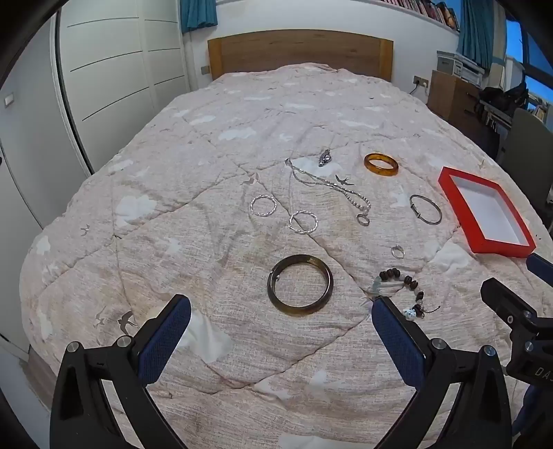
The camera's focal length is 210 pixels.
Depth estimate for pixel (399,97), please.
35.6 inches.
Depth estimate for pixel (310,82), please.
40.4 inches.
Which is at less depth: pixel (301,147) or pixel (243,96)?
Pixel (301,147).
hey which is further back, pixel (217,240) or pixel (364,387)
Pixel (217,240).
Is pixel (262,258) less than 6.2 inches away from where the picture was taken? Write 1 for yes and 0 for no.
0
